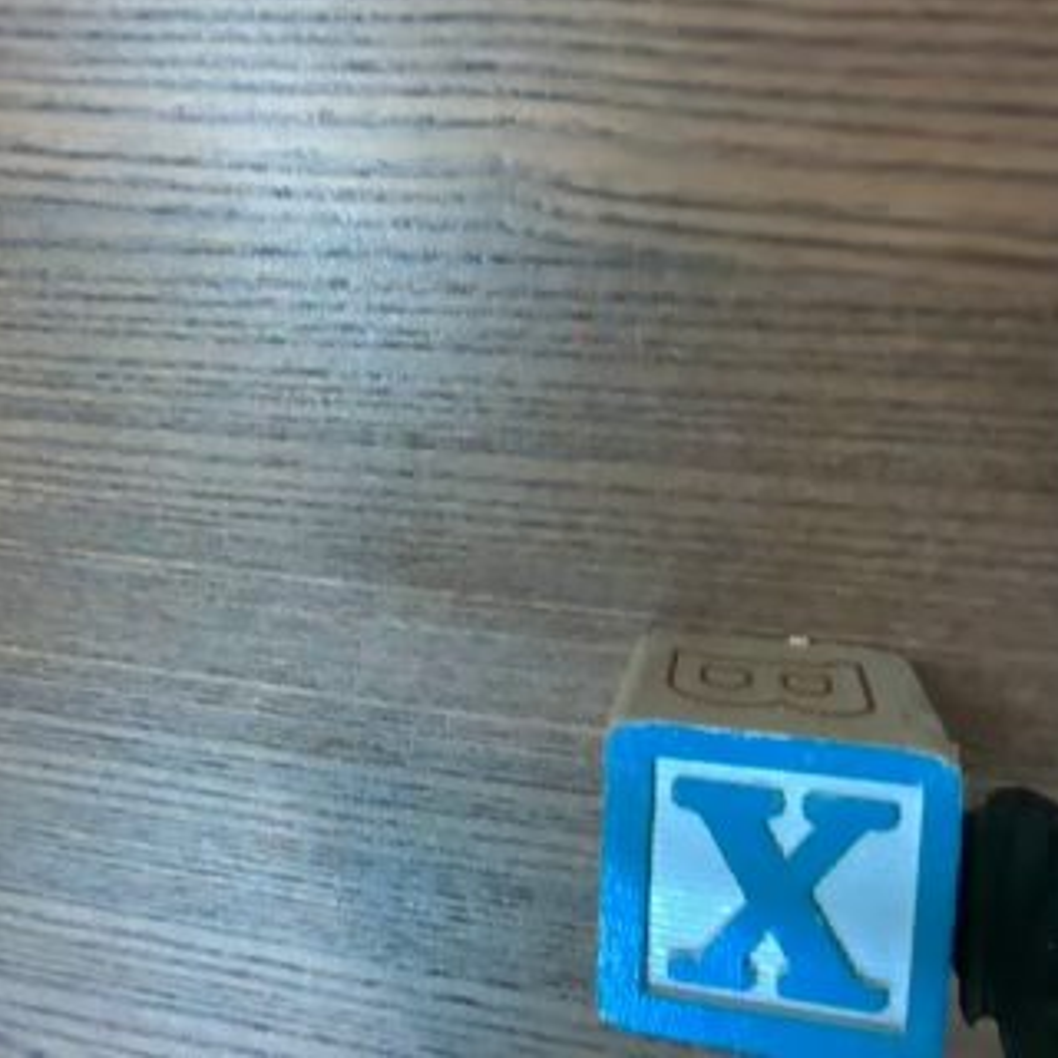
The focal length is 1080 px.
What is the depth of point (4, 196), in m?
0.14
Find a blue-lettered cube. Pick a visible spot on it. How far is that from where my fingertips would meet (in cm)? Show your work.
Where the fingertips would meet: pixel (456, 846), depth ≈ 9.5 cm
Blue-lettered cube: pixel (785, 788), depth ≈ 9.0 cm
Forward = object depth - fingertip depth = 9.0 - 9.5 = -0.5 cm
Right of the fingertips ≈ 2.8 cm
Down from the fingertips ≈ -0.7 cm
Total distance = sqrt(forward^2 + right^2 + down^2) = sqrt((-0.5)^2 + 2.8^2 + (-0.7)^2) = 2.9 cm
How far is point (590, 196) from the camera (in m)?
0.12
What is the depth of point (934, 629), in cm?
11.5
